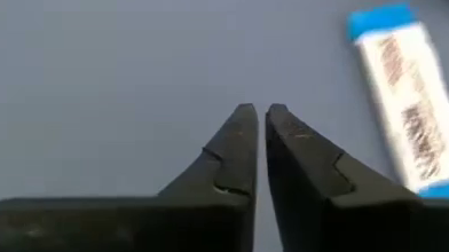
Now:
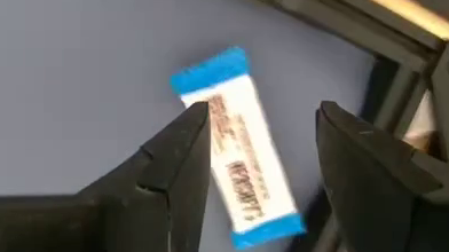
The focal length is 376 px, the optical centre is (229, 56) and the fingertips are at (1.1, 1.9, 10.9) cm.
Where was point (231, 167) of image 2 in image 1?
[405, 115]
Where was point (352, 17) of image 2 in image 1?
out of view
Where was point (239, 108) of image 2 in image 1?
[412, 53]
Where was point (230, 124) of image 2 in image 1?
[404, 68]
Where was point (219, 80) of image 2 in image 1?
[393, 24]
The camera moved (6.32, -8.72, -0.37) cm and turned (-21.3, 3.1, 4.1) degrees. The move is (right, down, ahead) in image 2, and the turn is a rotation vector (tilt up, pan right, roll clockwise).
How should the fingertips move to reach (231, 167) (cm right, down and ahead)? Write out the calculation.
Match in image 1: (405, 115)
Lens distortion: small
With the camera's turn undone = (405, 115) rotated by (21.3, -3.1, -4.1) degrees = (382, -38)
Disparity in y = -38 - 167 = -205 px
Pixels from centre = -38 - 56 = -94 px
Depth = (focal length · move down - pixels from centre · move ahead) / disparity = (376 · (-8.72) - (-94) · (-0.37)) / (-205) = (-3278.72 - 34.78) / (-205) = -3313.5 / (-205) = 16.2 cm
Right of the camera = (x - centre x) · depth / focal length = (231 - 229) · 16.2 / 376 = 0.1 cm
Down from the camera = (y - centre y) · depth / focal length = (167 - 56) · 16.2 / 376 = 4.8 cm
Offset = (right, down, depth) - fingertips = (0.1, 4.8, 16.2) - (1.1, 1.9, 10.9) = (-1.0, 2.9, 5.3) cm
If I closed now, would that point be between the fingertips? no
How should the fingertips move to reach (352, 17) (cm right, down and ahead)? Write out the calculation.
Match in image 1: out of view, so can't triangulate
Estimated depth ≈ 15.7 cm
Right of the camera = (x - centre x) · depth / focal length = (352 - 229) · 15.7 / 376 = 5.1 cm
Down from the camera = (y - centre y) · depth / focal length = (17 - 56) · 15.7 / 376 = -1.6 cm
Offset = (right, down, depth) - fingertips = (5.1, -1.6, 15.7) - (1.1, 1.9, 10.9) = (4.0, -3.5, 4.8) cm
If I closed now, would that point be between the fingertips? no
